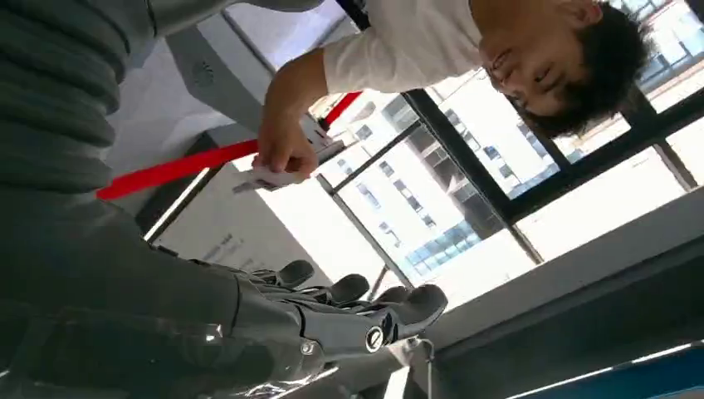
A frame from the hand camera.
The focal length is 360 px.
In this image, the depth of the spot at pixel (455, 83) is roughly 3.48 m.
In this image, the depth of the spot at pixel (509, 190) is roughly 3.64 m.
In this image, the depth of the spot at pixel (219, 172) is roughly 3.24 m.
